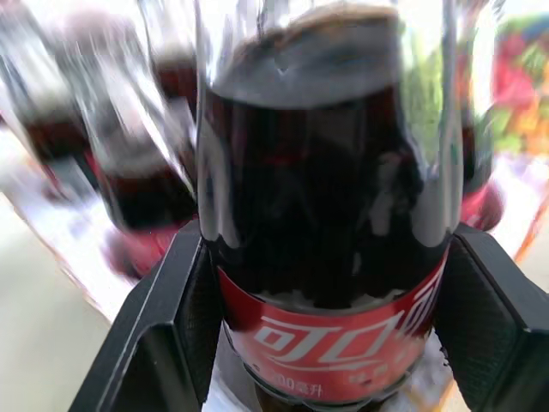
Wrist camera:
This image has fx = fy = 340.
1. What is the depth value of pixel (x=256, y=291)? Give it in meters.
0.061 m.
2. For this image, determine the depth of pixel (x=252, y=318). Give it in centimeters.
6.5 cm.
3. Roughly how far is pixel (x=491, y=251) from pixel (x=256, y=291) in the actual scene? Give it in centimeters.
4.8 cm.
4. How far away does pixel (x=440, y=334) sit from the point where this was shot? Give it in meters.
0.074 m.
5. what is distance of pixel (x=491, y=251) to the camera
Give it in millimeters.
68 mm.
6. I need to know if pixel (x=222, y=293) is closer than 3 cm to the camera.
No.
